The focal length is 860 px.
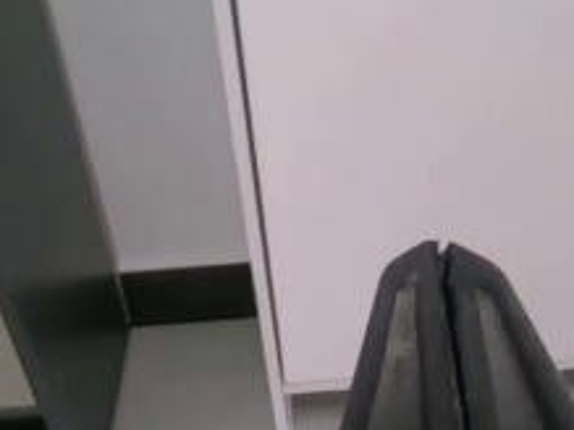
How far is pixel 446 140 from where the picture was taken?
0.544 meters

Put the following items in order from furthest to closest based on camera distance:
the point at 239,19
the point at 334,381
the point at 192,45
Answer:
1. the point at 192,45
2. the point at 334,381
3. the point at 239,19

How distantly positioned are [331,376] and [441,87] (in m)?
0.244

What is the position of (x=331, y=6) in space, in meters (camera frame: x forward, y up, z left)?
(0.497, 0.116, -0.027)

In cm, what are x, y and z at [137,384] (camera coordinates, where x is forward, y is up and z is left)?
(86.6, -17.0, 14.8)

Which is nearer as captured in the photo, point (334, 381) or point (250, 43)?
point (250, 43)

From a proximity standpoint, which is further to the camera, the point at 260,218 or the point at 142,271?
the point at 142,271

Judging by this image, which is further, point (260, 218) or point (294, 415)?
point (294, 415)

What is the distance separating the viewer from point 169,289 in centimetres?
92.8

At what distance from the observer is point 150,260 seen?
91.1 cm

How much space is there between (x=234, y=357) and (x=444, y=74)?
0.455 m

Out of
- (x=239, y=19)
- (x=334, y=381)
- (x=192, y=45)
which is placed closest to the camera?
(x=239, y=19)

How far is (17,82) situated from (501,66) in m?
0.367

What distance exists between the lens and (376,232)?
1.905 feet

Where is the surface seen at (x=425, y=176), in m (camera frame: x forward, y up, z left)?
(0.558, 0.024, -0.091)

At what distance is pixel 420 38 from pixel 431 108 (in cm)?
4.6

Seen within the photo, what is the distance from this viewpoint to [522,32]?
19.93 inches

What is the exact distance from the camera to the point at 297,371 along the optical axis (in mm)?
651

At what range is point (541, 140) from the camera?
0.545 meters

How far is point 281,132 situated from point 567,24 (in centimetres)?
18.1

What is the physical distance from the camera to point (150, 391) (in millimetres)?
855

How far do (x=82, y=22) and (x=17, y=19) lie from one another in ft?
0.321

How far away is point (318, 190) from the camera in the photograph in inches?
22.08
